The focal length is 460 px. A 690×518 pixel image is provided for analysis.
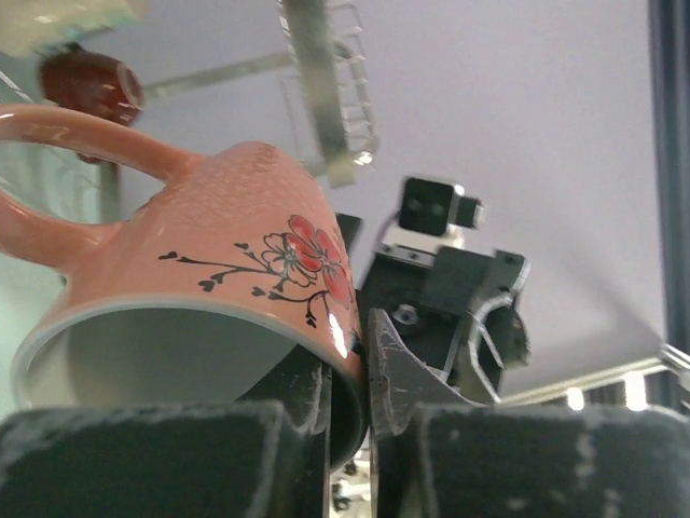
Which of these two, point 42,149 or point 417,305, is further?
point 42,149

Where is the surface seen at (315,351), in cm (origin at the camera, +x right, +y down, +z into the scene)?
(-0.6, 2.0, 9.9)

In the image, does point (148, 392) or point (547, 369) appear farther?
point (547, 369)

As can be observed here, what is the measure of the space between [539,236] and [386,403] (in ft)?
2.814

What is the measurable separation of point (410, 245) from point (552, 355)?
0.720 meters

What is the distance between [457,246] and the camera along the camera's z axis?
0.353 meters

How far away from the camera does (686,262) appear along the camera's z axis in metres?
2.671

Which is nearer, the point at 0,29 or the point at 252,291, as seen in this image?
the point at 252,291

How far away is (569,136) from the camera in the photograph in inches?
31.66

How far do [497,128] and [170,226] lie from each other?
0.778m

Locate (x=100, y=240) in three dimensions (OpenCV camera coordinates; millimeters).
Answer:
(-59, -5, 114)

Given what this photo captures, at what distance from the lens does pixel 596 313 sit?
0.903 metres

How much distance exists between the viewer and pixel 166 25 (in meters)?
0.727

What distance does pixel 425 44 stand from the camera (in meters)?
0.750

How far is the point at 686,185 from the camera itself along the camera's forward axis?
2.548m

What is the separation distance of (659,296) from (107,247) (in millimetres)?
1054

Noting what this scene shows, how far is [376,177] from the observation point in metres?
0.806

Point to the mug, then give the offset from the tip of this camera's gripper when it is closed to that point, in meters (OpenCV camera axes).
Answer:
(217, 260), offset (-0.032, -0.018, -0.047)
